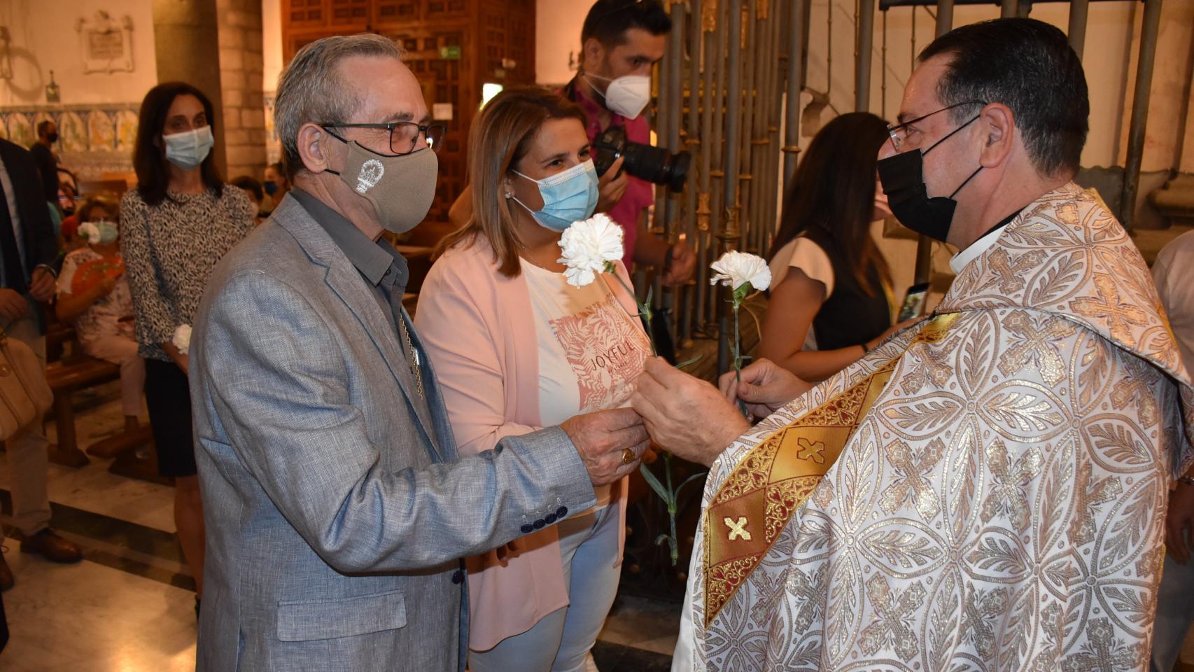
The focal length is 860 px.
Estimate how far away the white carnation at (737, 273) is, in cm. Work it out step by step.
Edges: (711, 268), (770, 269)
Physical size across the view: about 10.9 cm
Size in pixels = sqrt((770 - 711)^2 + (269 - 268)^2) = 59 px
Depth = focal length * physical size / size in pixels = 860 * 10.9 / 59 = 158.9 cm
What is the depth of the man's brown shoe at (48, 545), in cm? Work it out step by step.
Edges: (22, 536), (83, 557)
Physical size across the view: about 29.2 cm
Size in pixels = sqrt((83 - 22)^2 + (557 - 536)^2) = 65 px
Depth = focal length * physical size / size in pixels = 860 * 29.2 / 65 = 386.3 cm
